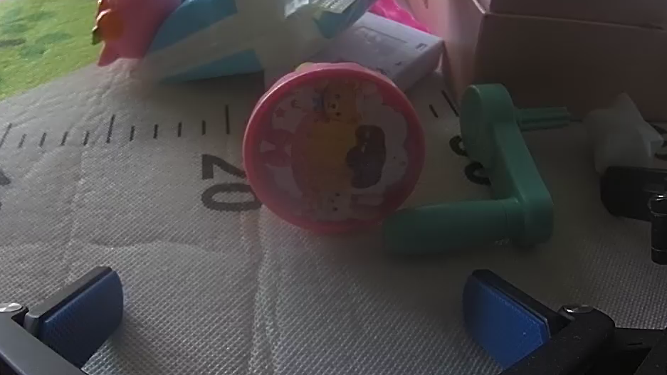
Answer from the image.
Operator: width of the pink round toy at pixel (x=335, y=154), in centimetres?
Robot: Close to 5.5 centimetres.
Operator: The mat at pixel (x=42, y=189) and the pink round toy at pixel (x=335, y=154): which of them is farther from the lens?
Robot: The mat is the more distant one.
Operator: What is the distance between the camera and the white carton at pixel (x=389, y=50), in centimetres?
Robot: I'd say 22.9 centimetres.
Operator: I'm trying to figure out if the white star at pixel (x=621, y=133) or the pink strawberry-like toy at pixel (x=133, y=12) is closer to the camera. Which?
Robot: The white star is closer to the camera.
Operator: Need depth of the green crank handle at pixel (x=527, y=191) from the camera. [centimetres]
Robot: It's roughly 16.1 centimetres from the lens.
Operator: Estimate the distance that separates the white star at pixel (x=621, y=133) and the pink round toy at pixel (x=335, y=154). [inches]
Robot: Estimated: 4.8 inches.
